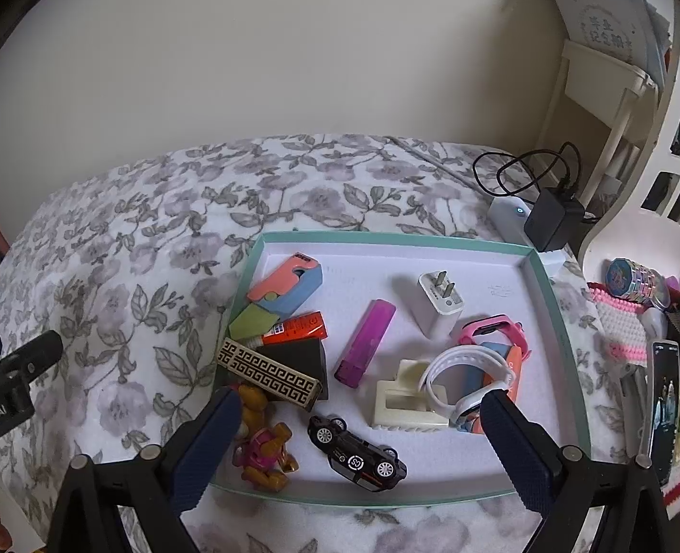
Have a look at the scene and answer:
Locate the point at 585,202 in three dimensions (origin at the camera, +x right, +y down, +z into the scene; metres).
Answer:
(0.392, -0.134, 0.346)

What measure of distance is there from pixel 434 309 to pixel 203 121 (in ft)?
1.866

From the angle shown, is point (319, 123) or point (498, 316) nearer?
point (498, 316)

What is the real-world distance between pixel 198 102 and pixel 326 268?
0.474m

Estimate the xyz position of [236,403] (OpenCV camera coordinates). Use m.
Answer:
(-0.037, 0.044, 0.093)

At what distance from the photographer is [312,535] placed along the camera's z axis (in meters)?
0.147

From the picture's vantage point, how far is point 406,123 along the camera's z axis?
503 mm

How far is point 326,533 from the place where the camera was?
5.84 inches

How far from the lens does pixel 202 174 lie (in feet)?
1.444

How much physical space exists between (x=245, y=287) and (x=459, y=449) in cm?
22.6

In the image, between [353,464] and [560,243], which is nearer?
[353,464]

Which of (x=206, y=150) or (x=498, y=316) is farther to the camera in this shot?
(x=206, y=150)

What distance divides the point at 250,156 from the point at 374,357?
400 millimetres

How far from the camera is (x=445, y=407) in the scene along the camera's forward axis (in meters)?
0.159

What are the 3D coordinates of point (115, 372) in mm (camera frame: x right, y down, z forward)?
(-237, 91, 229)

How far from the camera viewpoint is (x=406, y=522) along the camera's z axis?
151 mm

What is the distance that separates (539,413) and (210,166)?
569 millimetres

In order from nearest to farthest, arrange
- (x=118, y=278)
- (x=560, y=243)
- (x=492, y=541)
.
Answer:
(x=492, y=541) < (x=560, y=243) < (x=118, y=278)

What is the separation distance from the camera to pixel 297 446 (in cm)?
19.1

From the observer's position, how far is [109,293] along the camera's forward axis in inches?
11.60

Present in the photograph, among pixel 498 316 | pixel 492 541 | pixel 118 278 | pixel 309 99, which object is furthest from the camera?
pixel 309 99

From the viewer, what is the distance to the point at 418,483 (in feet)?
0.552

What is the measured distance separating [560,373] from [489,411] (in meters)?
0.190
